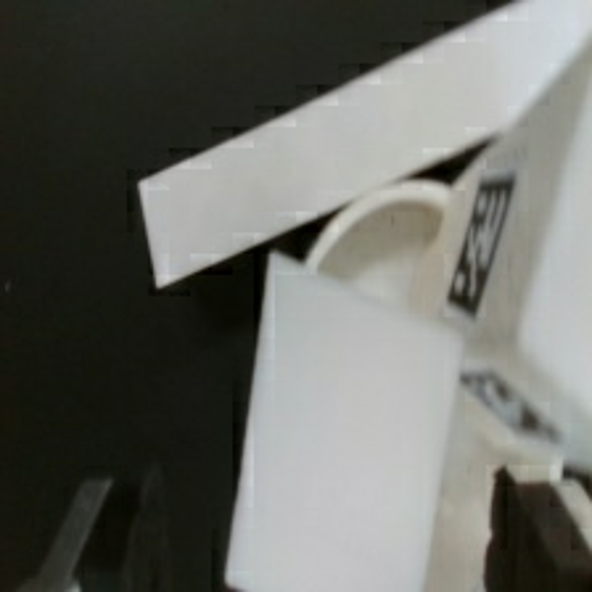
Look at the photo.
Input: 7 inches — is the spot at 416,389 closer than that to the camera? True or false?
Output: true
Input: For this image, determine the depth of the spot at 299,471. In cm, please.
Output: The spot at 299,471 sits about 7.5 centimeters away.
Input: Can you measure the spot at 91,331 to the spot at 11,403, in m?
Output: Around 0.037 meters.
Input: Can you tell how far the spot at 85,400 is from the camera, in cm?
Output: 17.0 centimeters.
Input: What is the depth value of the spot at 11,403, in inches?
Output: It's 6.7 inches away.
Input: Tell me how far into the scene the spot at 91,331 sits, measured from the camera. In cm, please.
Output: I'd estimate 16.8 centimeters.
